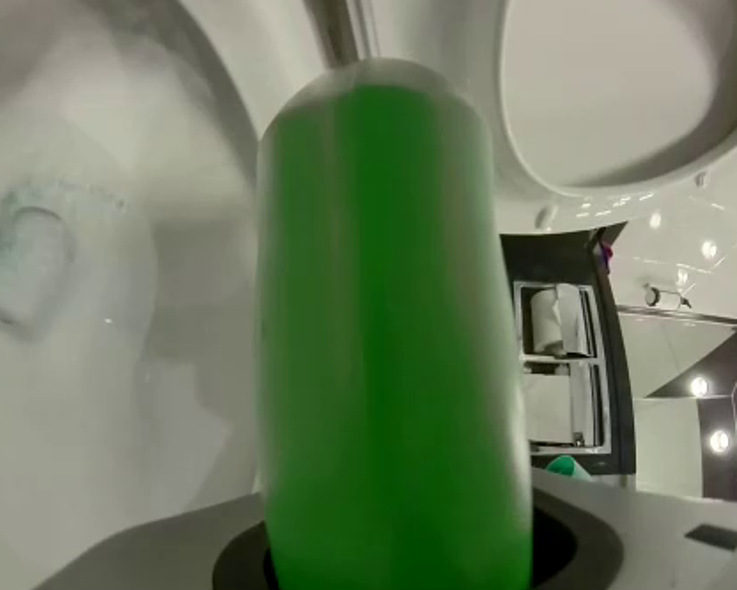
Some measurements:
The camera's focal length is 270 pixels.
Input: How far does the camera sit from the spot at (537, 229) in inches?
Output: That's 9.2 inches.
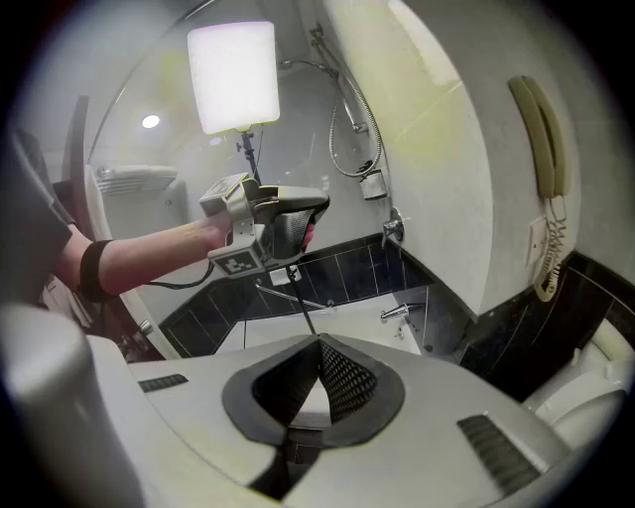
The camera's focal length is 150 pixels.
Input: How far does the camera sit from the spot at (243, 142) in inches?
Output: That's 17.6 inches.
